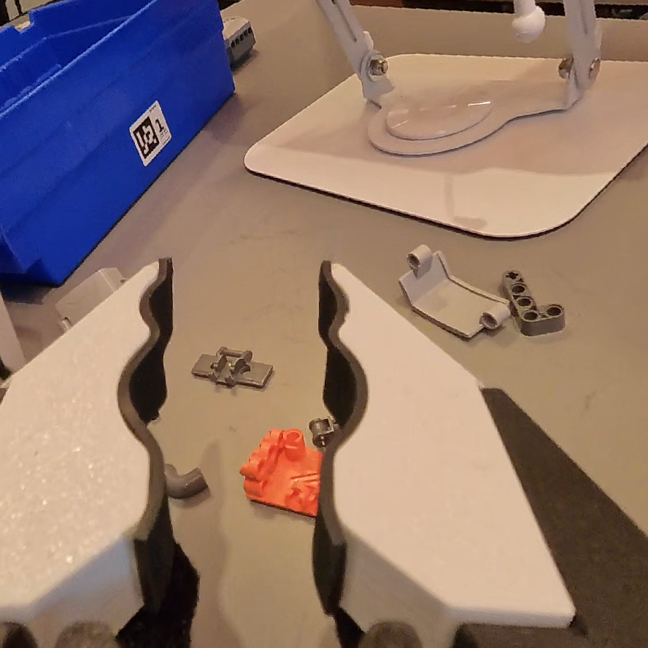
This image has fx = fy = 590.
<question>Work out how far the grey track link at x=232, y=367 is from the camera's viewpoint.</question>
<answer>25.1 cm</answer>
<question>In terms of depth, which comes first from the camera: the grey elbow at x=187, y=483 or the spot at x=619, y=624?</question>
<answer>the spot at x=619, y=624</answer>
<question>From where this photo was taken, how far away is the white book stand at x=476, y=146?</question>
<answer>33.9 cm</answer>
